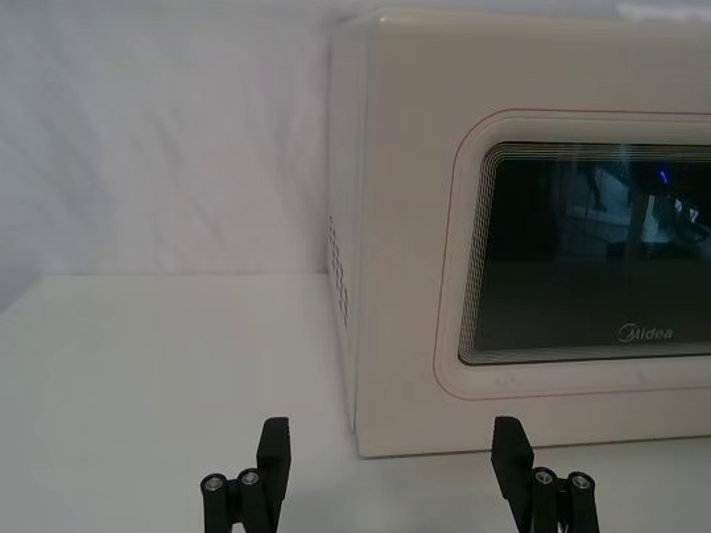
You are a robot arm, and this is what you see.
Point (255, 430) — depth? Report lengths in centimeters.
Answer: Approx. 33.4 centimeters.
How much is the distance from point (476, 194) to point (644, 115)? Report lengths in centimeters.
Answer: Approx. 8.4 centimeters.
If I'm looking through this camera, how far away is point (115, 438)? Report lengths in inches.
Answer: Approx. 12.8 inches.
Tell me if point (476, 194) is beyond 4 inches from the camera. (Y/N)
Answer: Y.
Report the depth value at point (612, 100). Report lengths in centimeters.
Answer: Approx. 22.5 centimeters.
